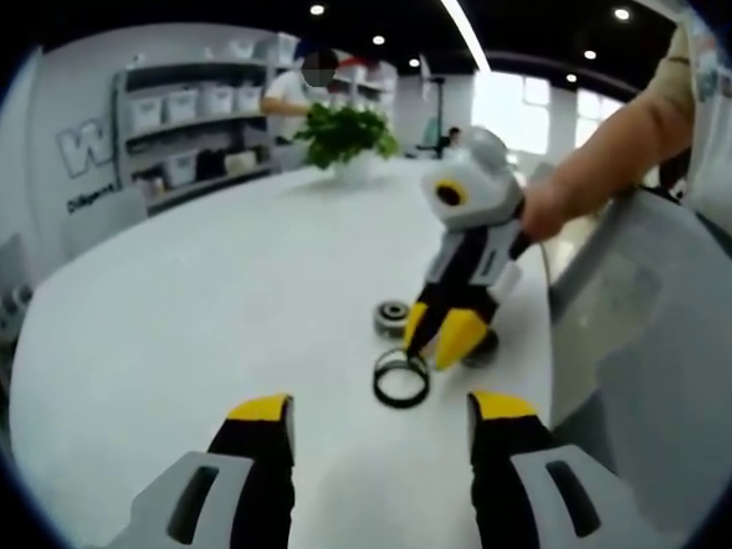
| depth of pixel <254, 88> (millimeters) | 1748 |
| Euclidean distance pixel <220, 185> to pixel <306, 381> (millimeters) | 2622 |
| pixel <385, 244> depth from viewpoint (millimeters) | 436 |
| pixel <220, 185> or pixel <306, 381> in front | pixel <306, 381> |
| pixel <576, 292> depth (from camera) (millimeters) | 267 |
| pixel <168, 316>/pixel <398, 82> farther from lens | pixel <398, 82> |
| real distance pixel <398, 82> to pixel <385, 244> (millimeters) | 5039 |
